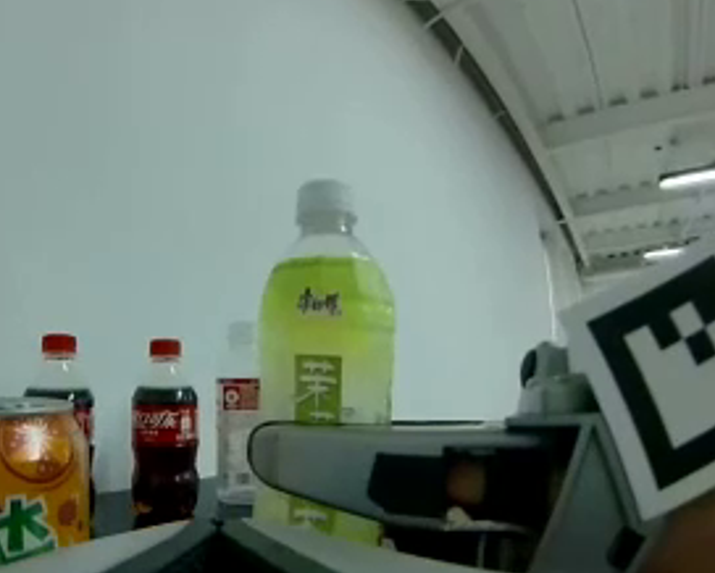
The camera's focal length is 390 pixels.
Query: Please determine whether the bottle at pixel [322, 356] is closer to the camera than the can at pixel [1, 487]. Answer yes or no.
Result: No
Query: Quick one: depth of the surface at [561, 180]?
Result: 161.4 inches
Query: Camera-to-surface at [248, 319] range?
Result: 23.0 inches
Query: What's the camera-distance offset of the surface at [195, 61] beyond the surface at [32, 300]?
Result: 10.2 inches
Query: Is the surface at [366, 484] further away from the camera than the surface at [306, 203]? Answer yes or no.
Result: No
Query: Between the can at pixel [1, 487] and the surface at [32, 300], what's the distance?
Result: 13.6 inches
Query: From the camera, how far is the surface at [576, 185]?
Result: 169.7 inches
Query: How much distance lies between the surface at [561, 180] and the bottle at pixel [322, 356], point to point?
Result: 180.7 inches
